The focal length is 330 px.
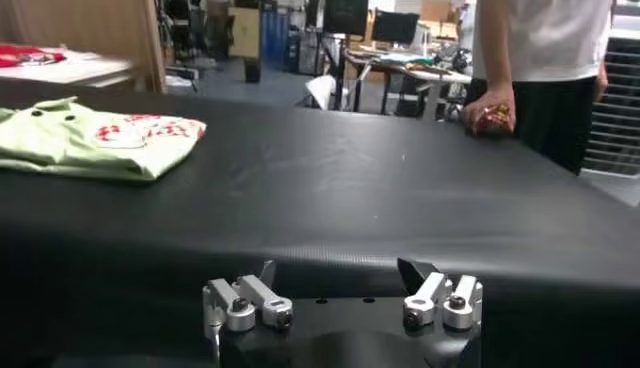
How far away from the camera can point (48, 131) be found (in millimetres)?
437

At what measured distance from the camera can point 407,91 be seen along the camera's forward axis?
155.49 inches

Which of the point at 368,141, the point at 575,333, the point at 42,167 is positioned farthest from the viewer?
the point at 368,141

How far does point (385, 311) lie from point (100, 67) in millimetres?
1312

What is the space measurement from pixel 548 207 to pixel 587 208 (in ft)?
0.205

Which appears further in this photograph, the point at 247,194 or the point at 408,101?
the point at 408,101

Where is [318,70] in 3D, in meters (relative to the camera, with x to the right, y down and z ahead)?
(-0.061, -2.197, 6.075)

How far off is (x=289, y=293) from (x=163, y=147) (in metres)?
0.274

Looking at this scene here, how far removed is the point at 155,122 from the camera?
0.503 metres

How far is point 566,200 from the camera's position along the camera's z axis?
48.1 centimetres

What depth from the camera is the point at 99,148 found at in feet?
1.360

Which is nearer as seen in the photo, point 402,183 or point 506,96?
point 402,183

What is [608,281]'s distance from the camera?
314 mm

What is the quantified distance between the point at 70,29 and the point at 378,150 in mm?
1603

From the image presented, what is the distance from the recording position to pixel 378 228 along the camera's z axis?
0.369 m

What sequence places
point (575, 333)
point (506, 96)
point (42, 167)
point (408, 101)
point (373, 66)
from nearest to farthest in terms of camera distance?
point (575, 333) < point (42, 167) < point (506, 96) < point (373, 66) < point (408, 101)

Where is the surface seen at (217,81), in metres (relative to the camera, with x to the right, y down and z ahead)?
(-1.598, -1.653, 5.024)

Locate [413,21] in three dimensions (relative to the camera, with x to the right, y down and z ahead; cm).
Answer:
(104.2, -190.6, 371.3)

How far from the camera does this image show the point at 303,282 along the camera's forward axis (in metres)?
0.310

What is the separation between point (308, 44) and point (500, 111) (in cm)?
578.4

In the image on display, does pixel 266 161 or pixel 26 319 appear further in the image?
pixel 266 161

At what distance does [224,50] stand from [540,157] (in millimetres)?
7271

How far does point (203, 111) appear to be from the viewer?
708mm
